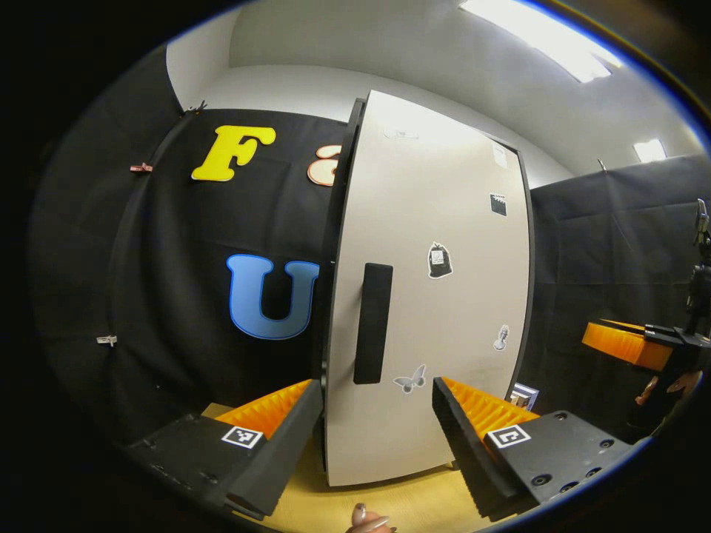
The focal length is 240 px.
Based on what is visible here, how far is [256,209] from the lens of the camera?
2.465 ft

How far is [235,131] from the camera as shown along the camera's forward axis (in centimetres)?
74.0

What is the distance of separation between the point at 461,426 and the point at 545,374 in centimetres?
143.6

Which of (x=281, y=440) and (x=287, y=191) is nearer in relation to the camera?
(x=281, y=440)

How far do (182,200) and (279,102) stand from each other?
0.671 m

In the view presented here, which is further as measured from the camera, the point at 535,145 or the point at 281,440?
the point at 535,145

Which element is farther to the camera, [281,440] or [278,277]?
[278,277]

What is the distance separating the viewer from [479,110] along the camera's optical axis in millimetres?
1311

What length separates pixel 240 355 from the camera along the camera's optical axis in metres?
0.691

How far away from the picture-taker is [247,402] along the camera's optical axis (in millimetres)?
675

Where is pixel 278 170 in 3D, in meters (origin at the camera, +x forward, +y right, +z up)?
(0.786, -0.292, 0.403)

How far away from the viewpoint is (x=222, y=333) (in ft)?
2.241

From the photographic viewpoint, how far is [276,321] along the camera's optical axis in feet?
2.413

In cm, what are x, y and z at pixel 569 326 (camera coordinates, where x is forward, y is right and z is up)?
(82.9, 112.3, -36.4)

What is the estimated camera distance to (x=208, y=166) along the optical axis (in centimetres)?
70.1

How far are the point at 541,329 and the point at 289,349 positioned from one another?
1.309m

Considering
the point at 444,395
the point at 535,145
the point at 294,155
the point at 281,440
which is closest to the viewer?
the point at 281,440

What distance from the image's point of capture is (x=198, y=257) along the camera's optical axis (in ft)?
2.229

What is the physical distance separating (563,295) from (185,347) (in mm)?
1755

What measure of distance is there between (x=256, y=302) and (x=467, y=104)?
2.034 metres

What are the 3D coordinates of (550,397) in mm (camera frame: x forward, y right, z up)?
(785, 1075, -843)

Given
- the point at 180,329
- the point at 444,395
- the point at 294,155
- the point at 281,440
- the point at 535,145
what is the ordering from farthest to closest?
the point at 535,145 → the point at 294,155 → the point at 180,329 → the point at 444,395 → the point at 281,440

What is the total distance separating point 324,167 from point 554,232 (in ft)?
4.194
